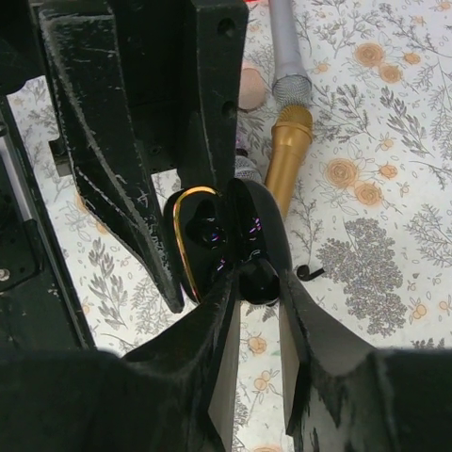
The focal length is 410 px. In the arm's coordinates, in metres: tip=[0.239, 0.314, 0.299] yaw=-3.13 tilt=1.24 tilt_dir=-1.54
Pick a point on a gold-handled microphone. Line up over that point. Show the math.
Gold-handled microphone: at (292, 131)
Spot straight below the gripper: (259, 280)
Gap right in the picture ≈ 0.020 m
Gap up in the picture ≈ 0.235 m
Picture right, in the arm's axes = (cos(yaw), sin(yaw)) = (cos(-3.13), sin(-3.13)) = (-1.000, -0.012)
Picture up, in the arm's axes = (-sin(yaw), cos(yaw)) = (0.012, -1.000)
Move = gap right × picture right + gap up × picture up = 0.020 × (-1.000, -0.012) + 0.235 × (0.012, -1.000) = (-0.017, -0.235) m
New position = tip + move = (0.239, 0.314) + (-0.017, -0.235) = (0.222, 0.079) m
Length of the move = √((-0.017)² + (-0.235)²) = 0.236 m
Lined up before the move (within 0.02 m)? 0.236 ≥ 0.02, so no
